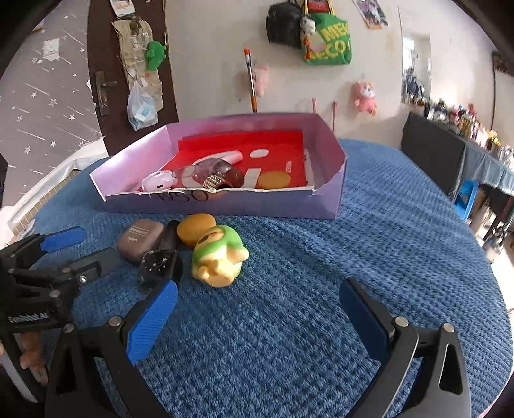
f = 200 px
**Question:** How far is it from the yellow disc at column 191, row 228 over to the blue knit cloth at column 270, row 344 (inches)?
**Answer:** Somewhere around 4.6in.

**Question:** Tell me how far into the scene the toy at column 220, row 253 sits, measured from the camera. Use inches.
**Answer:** Estimated at 5.0in.

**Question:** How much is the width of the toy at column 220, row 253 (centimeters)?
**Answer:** Just about 3.6cm.

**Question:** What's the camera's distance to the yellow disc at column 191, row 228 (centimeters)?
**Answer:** Somewhere near 16.9cm.

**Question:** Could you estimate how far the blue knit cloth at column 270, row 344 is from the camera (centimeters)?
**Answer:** 10.5cm from the camera.

